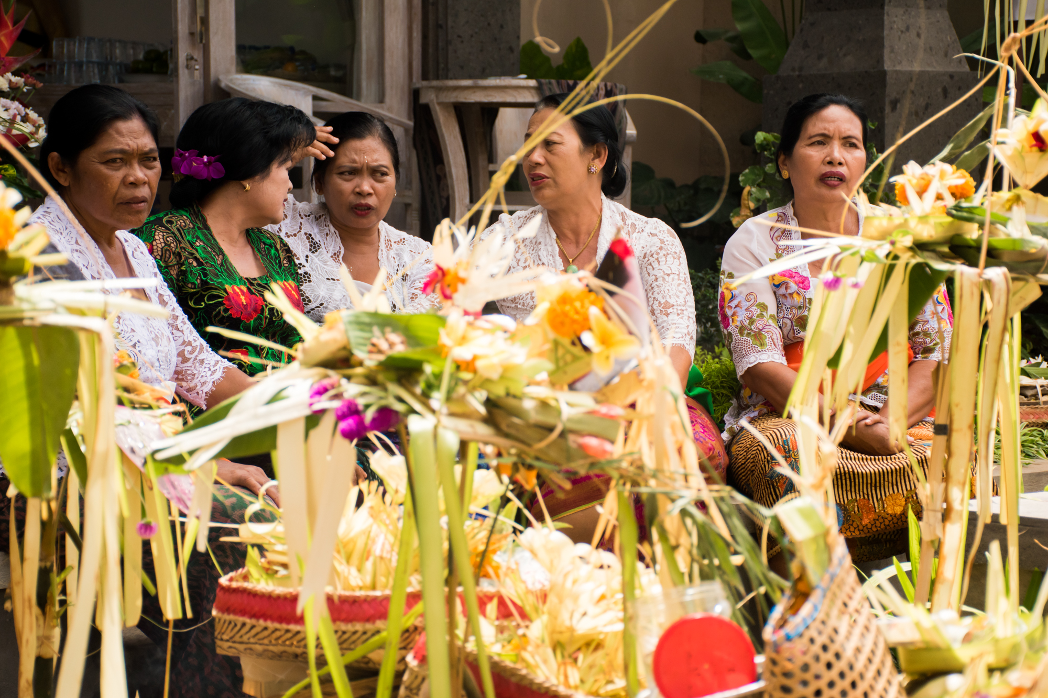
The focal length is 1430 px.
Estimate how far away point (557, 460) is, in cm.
190.6
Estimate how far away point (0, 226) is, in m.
1.94
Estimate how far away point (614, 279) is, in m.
1.96
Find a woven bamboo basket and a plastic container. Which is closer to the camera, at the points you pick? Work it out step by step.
Woven bamboo basket: at (286, 628), depth ≈ 212.8 cm
Plastic container: at (667, 614), depth ≈ 186.3 cm
Depths: 186.3 < 212.8
Answer: plastic container
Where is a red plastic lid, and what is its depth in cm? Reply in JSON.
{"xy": [702, 657], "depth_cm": 185.1}
